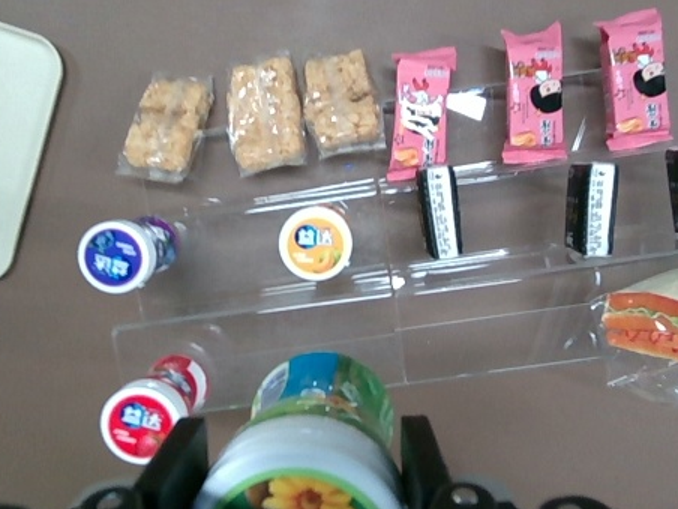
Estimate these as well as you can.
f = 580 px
<question>Say the depth of the gum @ (300,494). No need to be exact.</question>
<answer>5 inches</answer>
<question>how far away is the surface at (443,401) from the camera in this shot
No need to be exact.</question>
<answer>25 inches</answer>
<question>Where along the depth axis is the surface at (401,407), counting from the camera? No need to be exact.</question>
<answer>25 inches</answer>
<question>Which is the more faraway one, the surface at (626,36) or the surface at (269,302)?</question>
<answer>the surface at (269,302)</answer>
<question>Q: distance between the surface at (443,401) and the gum @ (300,494)? No need to be exact.</question>
<answer>20 inches</answer>
<question>Please verify whether the lens is less than 48 inches from the surface at (150,47).</question>
<answer>yes</answer>
<question>At what distance from the camera does the surface at (360,45) appear? No need to be exact.</question>
<answer>23 inches</answer>
